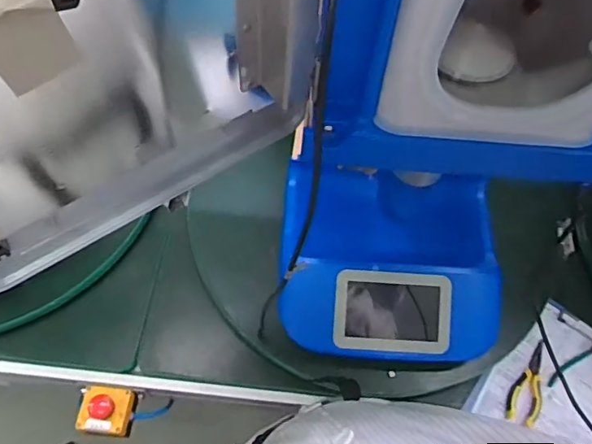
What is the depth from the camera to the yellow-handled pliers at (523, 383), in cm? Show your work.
Edge pixels: (542, 340), (521, 423)
True span parallel to the image plane ~ 15.7 cm
Span in pixels = sqrt((542 - 521)**2 + (423 - 340)**2) = 86 px
Focal length ~ 520 px
Depth = focal length * true span / span in pixels = 520 * 15.7 / 86 = 94.9 cm
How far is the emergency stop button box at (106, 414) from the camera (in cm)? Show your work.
Edge pixels: (79, 407), (133, 414)
True span parallel to the image plane ~ 9.5 cm
Span in pixels = sqrt((133 - 79)**2 + (414 - 407)**2) = 54 px
Depth = focal length * true span / span in pixels = 520 * 9.5 / 54 = 91.5 cm
